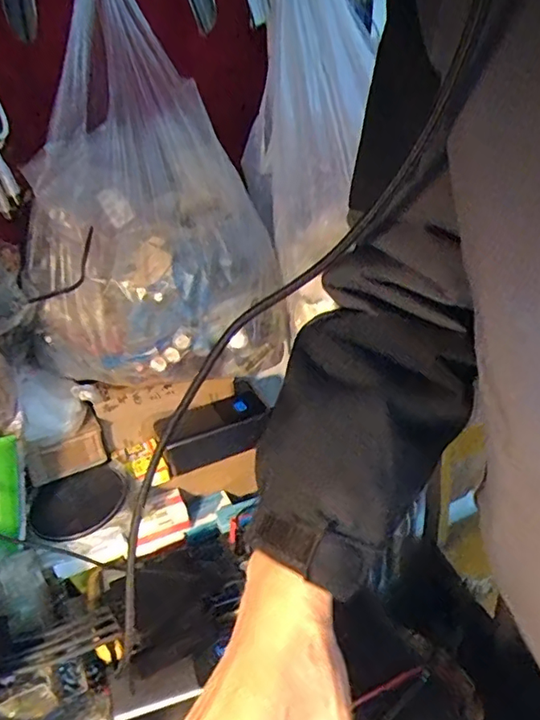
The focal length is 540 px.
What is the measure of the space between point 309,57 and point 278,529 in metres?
0.400

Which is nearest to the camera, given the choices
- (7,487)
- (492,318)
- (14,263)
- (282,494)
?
(492,318)

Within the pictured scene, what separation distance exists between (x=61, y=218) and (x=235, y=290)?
0.149 metres

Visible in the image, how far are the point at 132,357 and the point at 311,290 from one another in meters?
0.174

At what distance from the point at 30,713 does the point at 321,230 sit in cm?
46.2

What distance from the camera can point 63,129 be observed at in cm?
45.1

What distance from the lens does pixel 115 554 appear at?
0.552 m

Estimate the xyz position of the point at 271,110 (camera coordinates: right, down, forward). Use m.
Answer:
(0.000, -0.234, 0.530)

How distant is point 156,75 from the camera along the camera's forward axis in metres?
0.447

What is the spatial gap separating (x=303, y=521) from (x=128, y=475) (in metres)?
0.331

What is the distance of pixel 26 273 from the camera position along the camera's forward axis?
49.1 cm

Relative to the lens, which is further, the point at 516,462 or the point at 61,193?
the point at 61,193

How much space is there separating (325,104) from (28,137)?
0.869ft

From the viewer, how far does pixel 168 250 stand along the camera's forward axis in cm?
44.2

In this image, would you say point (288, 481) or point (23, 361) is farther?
point (23, 361)

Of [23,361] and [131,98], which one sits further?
[23,361]

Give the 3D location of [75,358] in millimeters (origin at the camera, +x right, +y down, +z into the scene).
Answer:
(-183, -1, 504)

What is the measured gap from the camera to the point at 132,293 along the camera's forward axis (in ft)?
1.439

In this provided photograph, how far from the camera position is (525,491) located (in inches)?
10.72

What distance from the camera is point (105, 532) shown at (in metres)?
0.531

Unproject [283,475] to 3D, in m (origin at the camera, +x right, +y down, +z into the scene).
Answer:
(0.008, 0.072, 0.332)

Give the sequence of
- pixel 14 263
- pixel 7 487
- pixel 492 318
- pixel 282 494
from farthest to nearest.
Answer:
pixel 14 263
pixel 7 487
pixel 282 494
pixel 492 318

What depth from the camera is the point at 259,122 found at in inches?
21.47
